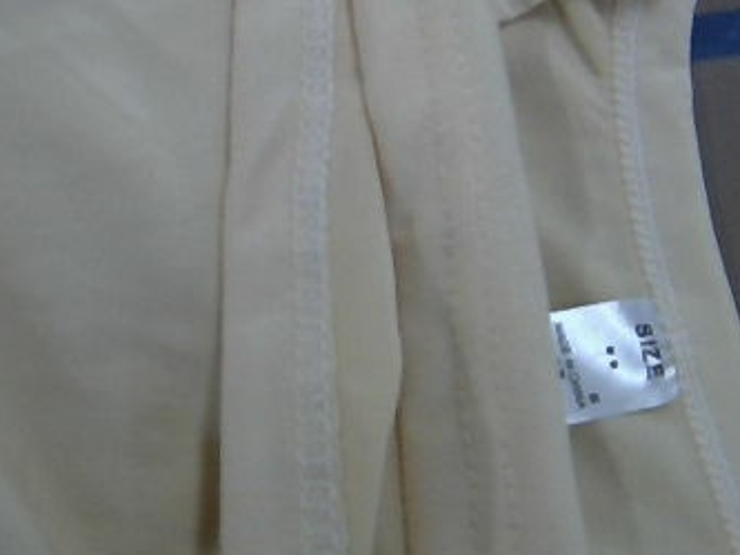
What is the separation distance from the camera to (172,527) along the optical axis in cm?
18.5

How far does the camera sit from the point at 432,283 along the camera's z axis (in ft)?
0.65

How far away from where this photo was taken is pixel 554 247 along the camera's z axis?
0.667 ft

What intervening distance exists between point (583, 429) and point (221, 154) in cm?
8.5

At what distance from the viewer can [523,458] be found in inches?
7.69

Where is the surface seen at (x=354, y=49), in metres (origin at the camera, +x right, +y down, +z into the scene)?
(-0.003, -0.046, 0.203)

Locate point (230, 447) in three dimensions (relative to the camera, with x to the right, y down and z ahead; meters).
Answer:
(-0.025, 0.030, 0.187)

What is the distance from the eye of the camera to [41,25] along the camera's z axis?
0.20m

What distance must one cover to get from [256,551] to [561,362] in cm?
6.6

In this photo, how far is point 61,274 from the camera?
19.0cm

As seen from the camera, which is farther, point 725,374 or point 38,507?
point 725,374

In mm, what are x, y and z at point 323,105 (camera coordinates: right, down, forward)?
(-9, -34, 199)

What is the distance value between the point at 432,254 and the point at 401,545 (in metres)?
0.05

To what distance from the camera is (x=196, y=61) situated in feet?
0.66

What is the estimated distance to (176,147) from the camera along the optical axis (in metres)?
0.20

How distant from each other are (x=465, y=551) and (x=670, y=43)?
0.356 ft

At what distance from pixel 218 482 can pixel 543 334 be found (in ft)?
0.22

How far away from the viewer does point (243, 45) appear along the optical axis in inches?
7.87

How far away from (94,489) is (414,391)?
0.06 metres
